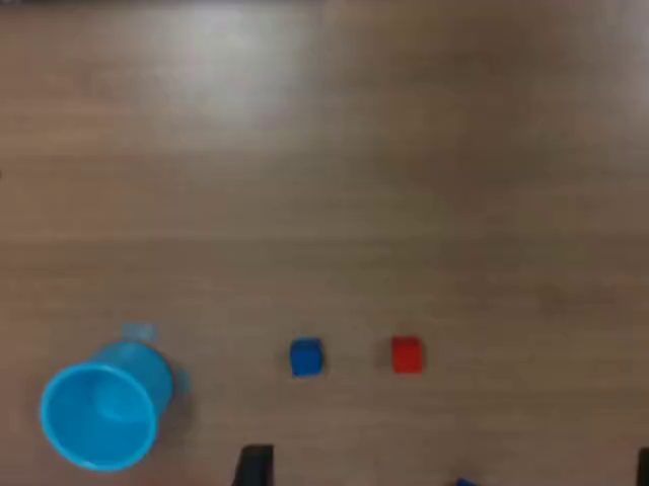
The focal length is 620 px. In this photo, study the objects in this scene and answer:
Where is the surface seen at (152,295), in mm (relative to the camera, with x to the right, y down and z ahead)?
(-157, 46, 571)

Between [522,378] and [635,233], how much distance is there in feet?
0.523

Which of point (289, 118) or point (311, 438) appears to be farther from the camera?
point (311, 438)

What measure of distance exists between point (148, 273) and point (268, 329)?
0.120 meters

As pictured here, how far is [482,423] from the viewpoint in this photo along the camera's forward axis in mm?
580

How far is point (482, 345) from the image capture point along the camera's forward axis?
56.3 cm

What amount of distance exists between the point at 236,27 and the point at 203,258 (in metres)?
0.201

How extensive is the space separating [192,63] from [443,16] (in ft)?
0.689

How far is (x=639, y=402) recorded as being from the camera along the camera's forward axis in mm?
565

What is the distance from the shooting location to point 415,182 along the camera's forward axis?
1.750ft

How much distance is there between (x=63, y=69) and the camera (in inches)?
20.91

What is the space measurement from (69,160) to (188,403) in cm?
24.9

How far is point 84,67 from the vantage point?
1.737ft

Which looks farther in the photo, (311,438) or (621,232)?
(311,438)

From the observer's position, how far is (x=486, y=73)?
0.510m

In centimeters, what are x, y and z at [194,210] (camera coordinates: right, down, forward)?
(-11.5, -3.1, 55.1)

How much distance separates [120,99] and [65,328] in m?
0.219

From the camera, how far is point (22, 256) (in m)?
0.571

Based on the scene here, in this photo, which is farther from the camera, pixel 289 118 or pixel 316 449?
pixel 316 449

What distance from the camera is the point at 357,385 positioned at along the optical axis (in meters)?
0.579

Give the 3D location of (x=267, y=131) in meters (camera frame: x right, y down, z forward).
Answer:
(-0.048, -0.098, 0.532)
